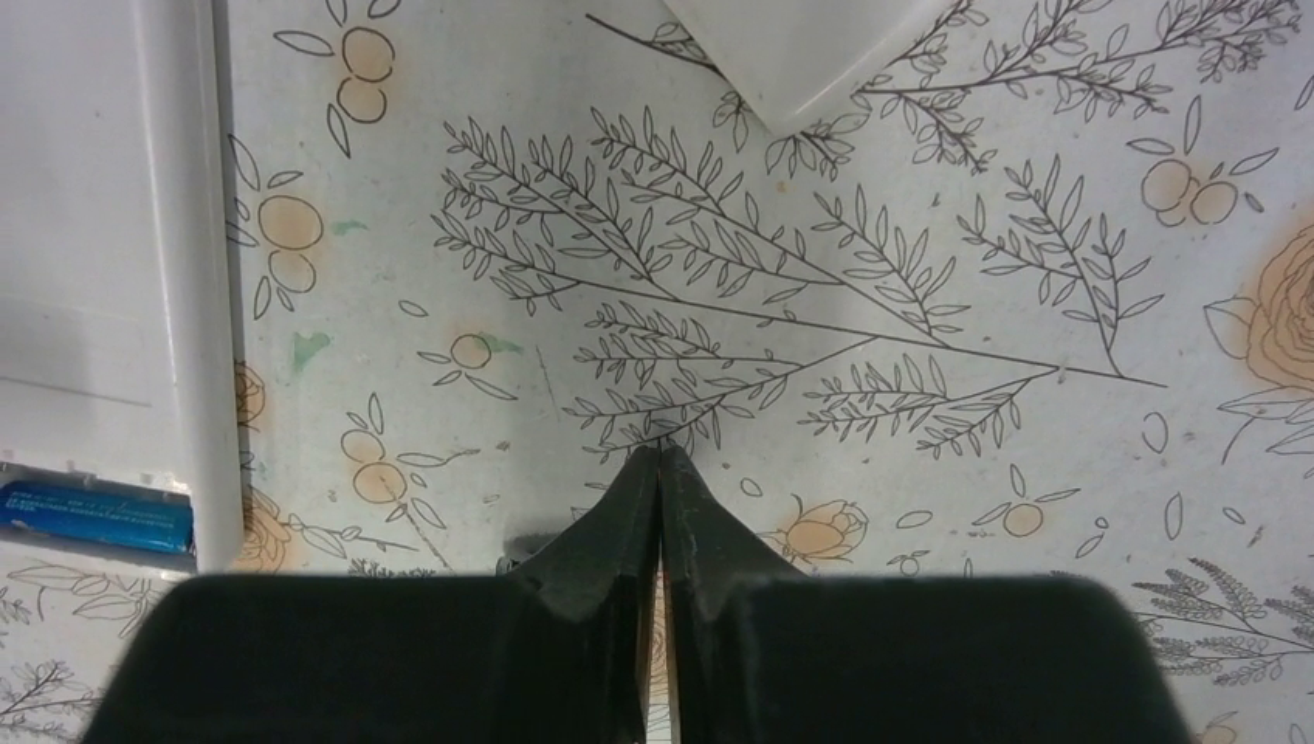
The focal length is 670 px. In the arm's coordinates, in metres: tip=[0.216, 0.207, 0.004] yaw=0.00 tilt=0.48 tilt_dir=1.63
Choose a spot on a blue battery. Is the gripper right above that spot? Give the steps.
Blue battery: pixel (51, 510)
Spot straight below the gripper: (660, 455)
Gap right in the picture ≈ -0.134 m
Gap up in the picture ≈ -0.008 m
Picture right, in the arm's axes = (cos(yaw), sin(yaw)) = (cos(0.00), sin(0.00)) = (1.000, 0.000)
Picture up, in the arm's axes = (-sin(yaw), cos(yaw)) = (0.000, 1.000)
Move = gap right * picture right + gap up * picture up = -0.134 * (1.000, 0.000) + (-0.008) * (0.000, 1.000) = (-0.134, -0.008) m
Goal = tip + move = (0.216, 0.207) + (-0.134, -0.008) = (0.082, 0.199) m
Distance to move = sqrt((-0.134)^2 + (-0.008)^2) = 0.134 m
Lined up (within 0.02 m)? 0.134 >= 0.02, so no
